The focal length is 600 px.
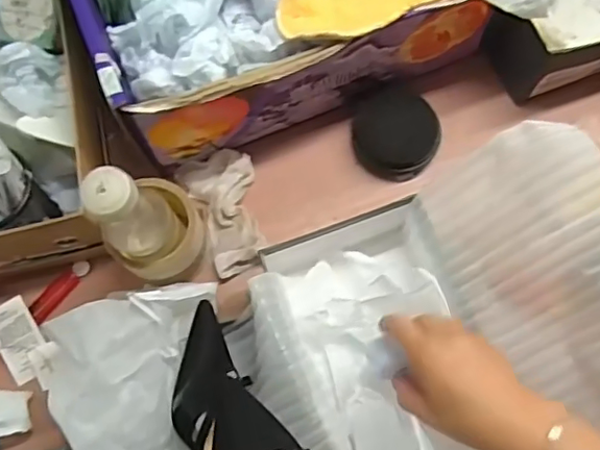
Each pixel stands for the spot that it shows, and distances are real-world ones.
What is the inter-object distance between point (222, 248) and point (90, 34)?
0.235 m

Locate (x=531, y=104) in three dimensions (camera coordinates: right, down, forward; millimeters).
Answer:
(263, -136, 680)

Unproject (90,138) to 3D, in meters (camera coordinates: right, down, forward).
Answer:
(-0.202, -0.083, 0.584)

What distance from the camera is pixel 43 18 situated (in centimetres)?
60.7

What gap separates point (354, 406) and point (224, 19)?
1.245 ft

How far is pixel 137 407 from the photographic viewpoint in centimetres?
49.4

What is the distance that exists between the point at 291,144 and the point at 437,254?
214 millimetres

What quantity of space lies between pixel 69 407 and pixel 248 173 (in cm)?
28.8

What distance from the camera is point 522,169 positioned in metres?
0.476

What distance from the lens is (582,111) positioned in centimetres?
67.8

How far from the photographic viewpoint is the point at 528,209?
0.477m

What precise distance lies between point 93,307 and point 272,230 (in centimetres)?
20.1

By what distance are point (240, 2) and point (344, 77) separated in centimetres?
12.5

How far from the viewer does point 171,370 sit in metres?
0.527

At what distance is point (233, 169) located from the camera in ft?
2.079

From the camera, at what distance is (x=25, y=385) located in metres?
0.591

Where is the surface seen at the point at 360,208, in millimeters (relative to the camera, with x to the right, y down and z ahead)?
(64, -16, 635)

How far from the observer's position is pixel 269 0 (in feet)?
1.889
